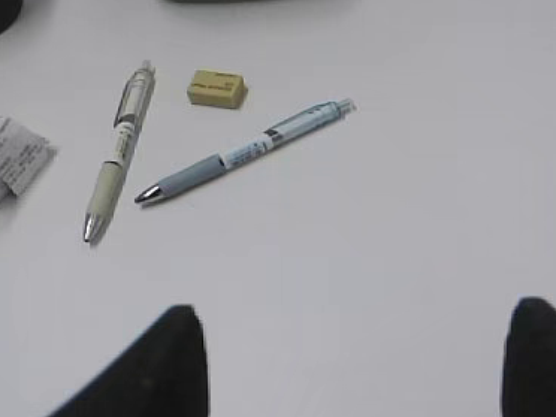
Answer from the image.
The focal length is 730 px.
How far should the hand move laterally to line up with the yellow eraser block? Don't use digits.
Answer:
Three inches to the left
So how far away from us is the white pen at [130, 114] in this picture? Don't use digits.
Answer:
Eighteen inches
The white pen at [130, 114], left or right of the fingertips, and how much? Don't use digits.
Answer:
Five inches to the left
Along the gripper's axis, how far is the pale blue pen at [323, 114] ahead of the jaws? Don't use digits.
Answer:
Thirteen inches
How far in front of the tool tip does the yellow eraser block sit along the approach axis, ignoring sideways offset? Don't use digits.
Answer:
Fourteen inches
